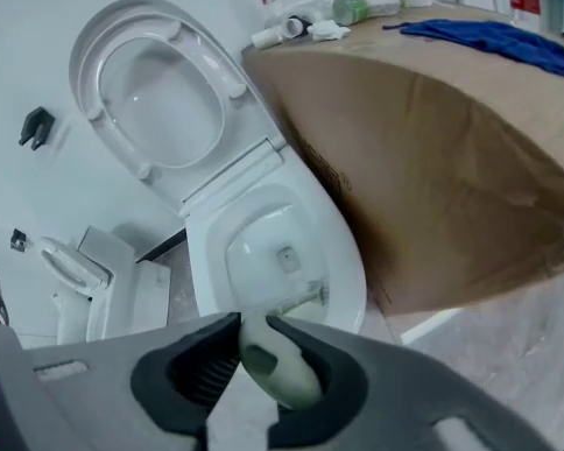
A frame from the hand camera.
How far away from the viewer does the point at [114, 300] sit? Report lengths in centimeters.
60.3 centimeters
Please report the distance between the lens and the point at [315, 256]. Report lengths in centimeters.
51.7 centimeters
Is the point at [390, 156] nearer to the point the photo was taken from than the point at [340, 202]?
yes
